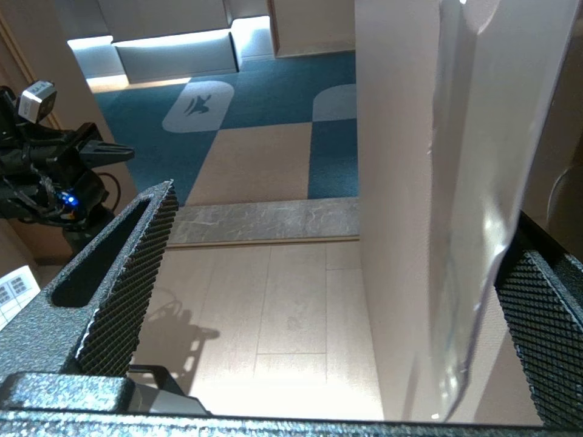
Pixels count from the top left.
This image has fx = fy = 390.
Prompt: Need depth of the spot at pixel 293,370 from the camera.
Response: That's 105.7 centimetres.

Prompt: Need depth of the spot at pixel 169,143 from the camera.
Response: That's 217.5 centimetres.

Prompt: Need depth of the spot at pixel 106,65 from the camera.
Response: That's 298.0 centimetres.

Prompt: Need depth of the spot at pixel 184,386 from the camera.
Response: That's 107.2 centimetres.

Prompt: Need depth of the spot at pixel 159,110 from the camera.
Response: That's 257.3 centimetres.

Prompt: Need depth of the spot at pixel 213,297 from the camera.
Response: That's 129.2 centimetres.

